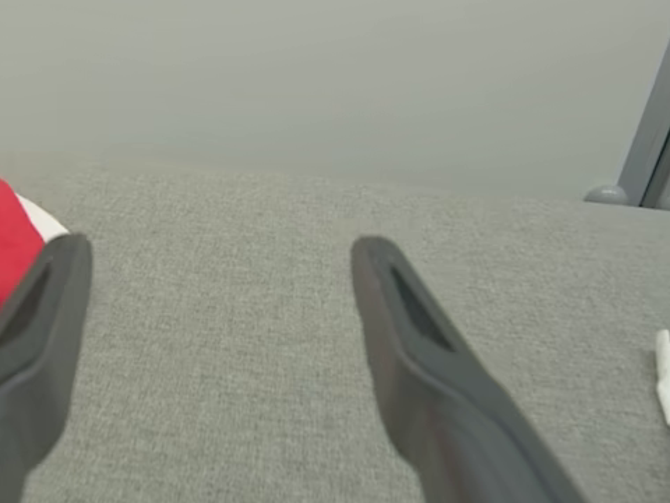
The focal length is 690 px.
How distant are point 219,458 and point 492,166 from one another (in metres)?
0.534

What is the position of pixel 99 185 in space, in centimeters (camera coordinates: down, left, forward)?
(-3.6, 12.9, 36.2)

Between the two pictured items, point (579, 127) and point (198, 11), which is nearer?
point (198, 11)

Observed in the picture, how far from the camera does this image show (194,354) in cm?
25.1

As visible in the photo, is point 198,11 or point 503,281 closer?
point 503,281

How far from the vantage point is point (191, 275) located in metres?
0.293

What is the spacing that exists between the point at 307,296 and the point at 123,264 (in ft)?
0.273

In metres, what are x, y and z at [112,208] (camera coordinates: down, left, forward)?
(-0.021, 0.114, 0.340)

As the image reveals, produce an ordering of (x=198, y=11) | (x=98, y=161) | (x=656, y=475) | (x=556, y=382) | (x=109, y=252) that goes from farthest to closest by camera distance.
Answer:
(x=198, y=11) > (x=98, y=161) > (x=109, y=252) > (x=556, y=382) > (x=656, y=475)

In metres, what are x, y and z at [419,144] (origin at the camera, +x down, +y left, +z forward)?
(-0.104, -0.081, 0.680)

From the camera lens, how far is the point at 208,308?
27.5cm

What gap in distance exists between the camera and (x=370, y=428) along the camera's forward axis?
9.13 inches

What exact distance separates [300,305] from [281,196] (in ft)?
0.321

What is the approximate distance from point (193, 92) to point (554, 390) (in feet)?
1.634

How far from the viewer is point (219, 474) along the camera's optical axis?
0.689 ft

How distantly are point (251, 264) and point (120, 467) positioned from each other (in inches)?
4.70

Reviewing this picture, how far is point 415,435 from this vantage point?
0.083m

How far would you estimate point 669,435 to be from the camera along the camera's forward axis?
24.5 cm

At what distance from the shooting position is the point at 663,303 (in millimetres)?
314

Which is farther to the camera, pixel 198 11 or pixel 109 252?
pixel 198 11

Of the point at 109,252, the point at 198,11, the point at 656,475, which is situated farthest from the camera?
the point at 198,11

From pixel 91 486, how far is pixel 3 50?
575mm

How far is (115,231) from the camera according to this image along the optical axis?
320 millimetres
